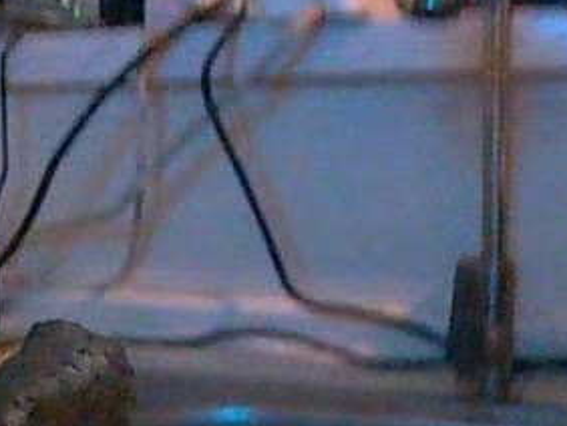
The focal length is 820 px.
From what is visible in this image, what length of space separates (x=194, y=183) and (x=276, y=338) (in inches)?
4.96

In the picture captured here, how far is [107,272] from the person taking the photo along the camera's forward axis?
635mm

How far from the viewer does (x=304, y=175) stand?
0.56 meters

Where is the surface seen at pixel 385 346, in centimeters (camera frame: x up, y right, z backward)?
(-9.2, 6.9, -54.9)

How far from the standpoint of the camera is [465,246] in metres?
0.53

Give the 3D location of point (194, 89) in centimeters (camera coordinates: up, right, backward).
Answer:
(8.4, -6.2, -57.1)

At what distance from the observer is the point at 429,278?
1.773 ft

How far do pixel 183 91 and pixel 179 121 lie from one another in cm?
2.1

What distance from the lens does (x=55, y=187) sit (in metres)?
0.63

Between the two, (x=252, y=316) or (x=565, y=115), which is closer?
(x=565, y=115)

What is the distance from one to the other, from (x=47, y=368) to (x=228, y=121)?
0.49 meters

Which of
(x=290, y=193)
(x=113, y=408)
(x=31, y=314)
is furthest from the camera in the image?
(x=31, y=314)

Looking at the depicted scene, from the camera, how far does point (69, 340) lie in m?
0.09

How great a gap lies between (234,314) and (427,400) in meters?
0.17

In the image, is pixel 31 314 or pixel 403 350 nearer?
pixel 403 350

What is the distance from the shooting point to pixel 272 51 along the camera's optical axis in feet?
1.73

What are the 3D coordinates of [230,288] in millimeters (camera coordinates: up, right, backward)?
(-56, -40, -600)

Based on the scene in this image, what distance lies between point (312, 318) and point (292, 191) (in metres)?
0.09

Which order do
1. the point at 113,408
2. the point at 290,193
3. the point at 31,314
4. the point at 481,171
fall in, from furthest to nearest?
1. the point at 31,314
2. the point at 290,193
3. the point at 481,171
4. the point at 113,408

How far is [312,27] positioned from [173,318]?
0.24 m

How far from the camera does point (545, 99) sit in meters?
0.50

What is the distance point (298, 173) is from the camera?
21.93 inches

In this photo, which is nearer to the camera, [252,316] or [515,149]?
[515,149]
